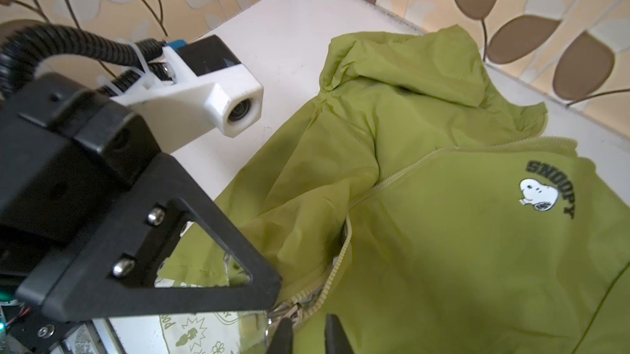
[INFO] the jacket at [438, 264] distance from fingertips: 0.236 m.
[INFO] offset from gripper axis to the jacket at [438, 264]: Right by 0.153 m / down by 0.102 m.
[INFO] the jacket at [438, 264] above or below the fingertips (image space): Above.
